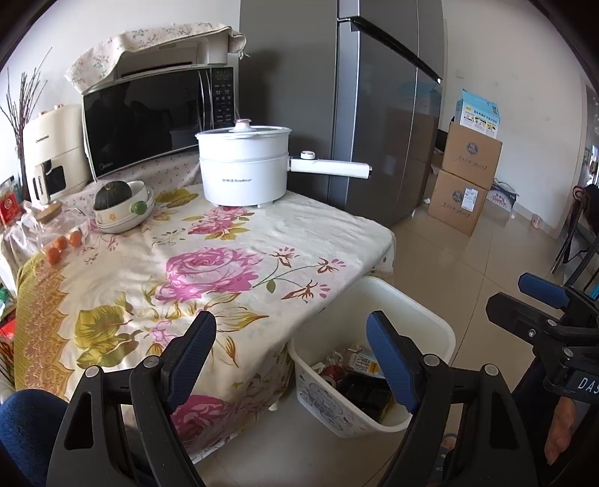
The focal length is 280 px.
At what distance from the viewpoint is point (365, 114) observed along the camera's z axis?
20.63 inches

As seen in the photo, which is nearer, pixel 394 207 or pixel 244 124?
pixel 244 124

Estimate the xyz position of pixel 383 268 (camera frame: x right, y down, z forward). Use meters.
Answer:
(0.192, 0.033, 0.462)

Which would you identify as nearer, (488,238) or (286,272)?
(286,272)

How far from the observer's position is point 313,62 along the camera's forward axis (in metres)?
0.504

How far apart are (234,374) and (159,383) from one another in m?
0.192

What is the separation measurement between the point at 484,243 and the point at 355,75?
1259 millimetres

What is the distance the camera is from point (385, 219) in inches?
36.94

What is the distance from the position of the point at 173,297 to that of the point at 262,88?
2.569 ft

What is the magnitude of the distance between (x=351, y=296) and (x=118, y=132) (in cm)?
67.8

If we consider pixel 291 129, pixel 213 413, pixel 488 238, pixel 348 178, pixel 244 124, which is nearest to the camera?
pixel 213 413

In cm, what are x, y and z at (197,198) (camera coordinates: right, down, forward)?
(-25.9, -14.9, 58.3)

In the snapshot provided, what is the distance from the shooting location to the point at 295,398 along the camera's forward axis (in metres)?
0.454

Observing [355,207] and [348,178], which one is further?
[355,207]

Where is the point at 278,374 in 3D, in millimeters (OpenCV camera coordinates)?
(-21, 181, 316)

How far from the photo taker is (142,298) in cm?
29.4

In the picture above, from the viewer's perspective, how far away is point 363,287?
16.44 inches

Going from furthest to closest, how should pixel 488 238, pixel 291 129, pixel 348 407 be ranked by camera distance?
pixel 488 238 → pixel 291 129 → pixel 348 407

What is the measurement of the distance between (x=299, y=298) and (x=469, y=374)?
251mm

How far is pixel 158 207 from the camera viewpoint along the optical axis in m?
0.534

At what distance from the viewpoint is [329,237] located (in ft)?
1.416

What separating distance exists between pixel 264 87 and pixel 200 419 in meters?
0.936

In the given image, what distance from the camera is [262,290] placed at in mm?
313
